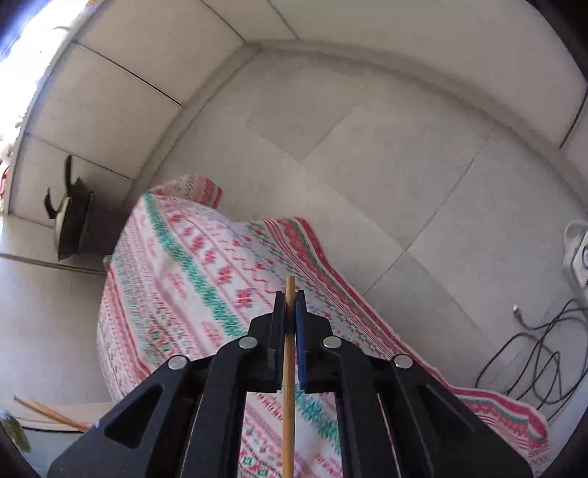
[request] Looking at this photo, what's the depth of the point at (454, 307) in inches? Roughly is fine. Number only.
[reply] 11
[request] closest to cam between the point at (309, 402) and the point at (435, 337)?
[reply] point at (309, 402)
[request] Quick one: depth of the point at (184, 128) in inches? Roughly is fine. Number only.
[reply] 33
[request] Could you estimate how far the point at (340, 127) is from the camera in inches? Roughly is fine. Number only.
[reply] 18
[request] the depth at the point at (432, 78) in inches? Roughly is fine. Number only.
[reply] 13
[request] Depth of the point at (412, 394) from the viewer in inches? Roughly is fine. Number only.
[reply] 2
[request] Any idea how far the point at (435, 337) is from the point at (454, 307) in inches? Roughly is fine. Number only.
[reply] 2
